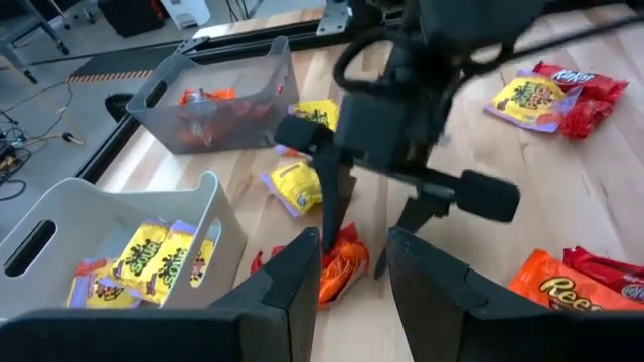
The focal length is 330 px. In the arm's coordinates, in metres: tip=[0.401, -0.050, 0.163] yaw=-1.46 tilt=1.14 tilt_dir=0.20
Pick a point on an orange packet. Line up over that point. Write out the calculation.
Orange packet: at (567, 287)
Where the gripper would land: below the picture
Gap right in the picture: about 0.125 m
Gap up in the picture: about 0.038 m
Picture right, in the arm's axes = (cos(yaw), sin(yaw)) = (cos(-1.46), sin(-1.46)) = (0.111, -0.994)
Picture up, in the arm's axes = (-sin(yaw), cos(yaw)) = (0.994, 0.111)
Move = gap right * picture right + gap up * picture up = 0.125 * (0.111, -0.994) + 0.038 * (0.994, 0.111) = (0.052, -0.120) m
New position = tip + move = (0.401, -0.050) + (0.052, -0.120) = (0.453, -0.170) m
Distance to move = sqrt(0.052^2 + (-0.120)^2) = 0.131 m
Lined up before the move (within 0.02 m)? 0.131 >= 0.02, so no
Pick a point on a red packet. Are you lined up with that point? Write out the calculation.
Red packet: at (567, 77)
Where the gripper would land: below the picture
Gap right in the picture: about 0.232 m
Gap up in the picture: about 0.265 m
Picture right, in the arm's axes = (cos(yaw), sin(yaw)) = (cos(-1.46), sin(-1.46)) = (0.111, -0.994)
Picture up, in the arm's axes = (-sin(yaw), cos(yaw)) = (0.994, 0.111)
Move = gap right * picture right + gap up * picture up = 0.232 * (0.111, -0.994) + 0.265 * (0.994, 0.111) = (0.289, -0.201) m
New position = tip + move = (0.401, -0.050) + (0.289, -0.201) = (0.690, -0.251) m
Distance to move = sqrt(0.289^2 + (-0.201)^2) = 0.352 m
Lined up (within 0.02 m)? 0.352 >= 0.02, so no
